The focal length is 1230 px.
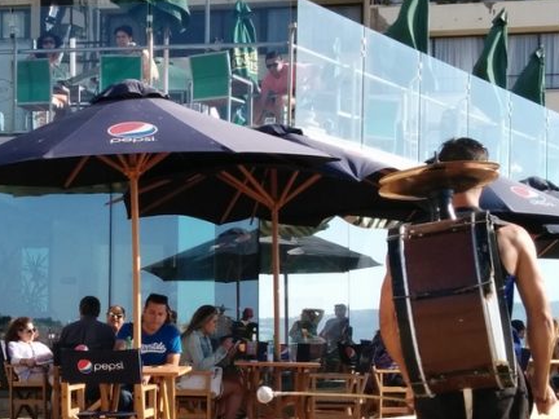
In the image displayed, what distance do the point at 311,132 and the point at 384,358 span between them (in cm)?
436

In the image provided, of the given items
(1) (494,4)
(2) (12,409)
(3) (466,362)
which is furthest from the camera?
(1) (494,4)

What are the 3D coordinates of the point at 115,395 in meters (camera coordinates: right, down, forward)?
(-1.17, 1.33, 8.76)

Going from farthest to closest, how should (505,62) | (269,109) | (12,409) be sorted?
(505,62), (269,109), (12,409)

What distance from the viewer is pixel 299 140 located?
9.74m

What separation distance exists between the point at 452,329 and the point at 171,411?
4.73m

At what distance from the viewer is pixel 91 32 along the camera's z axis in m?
15.1

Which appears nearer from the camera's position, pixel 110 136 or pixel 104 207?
pixel 110 136

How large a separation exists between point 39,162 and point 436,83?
9392 millimetres

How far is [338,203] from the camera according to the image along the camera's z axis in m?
12.0

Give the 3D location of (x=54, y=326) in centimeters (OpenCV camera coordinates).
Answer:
(-292, 152, 1586)

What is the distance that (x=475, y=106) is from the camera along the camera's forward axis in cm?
1890

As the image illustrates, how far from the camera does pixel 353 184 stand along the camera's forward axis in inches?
449

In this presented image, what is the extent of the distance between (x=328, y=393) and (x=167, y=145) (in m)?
2.75

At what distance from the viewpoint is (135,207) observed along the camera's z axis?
9123 millimetres

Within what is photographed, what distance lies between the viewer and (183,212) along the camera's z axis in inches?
490

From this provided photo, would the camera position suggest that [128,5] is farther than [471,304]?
Yes

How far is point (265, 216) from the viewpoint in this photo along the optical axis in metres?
12.7

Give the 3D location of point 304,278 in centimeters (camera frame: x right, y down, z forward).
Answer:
(36, 100, 1791)

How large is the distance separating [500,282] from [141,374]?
12.6 feet

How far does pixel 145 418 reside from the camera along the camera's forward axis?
27.3 ft

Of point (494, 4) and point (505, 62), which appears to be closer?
point (505, 62)

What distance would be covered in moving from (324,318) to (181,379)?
905cm
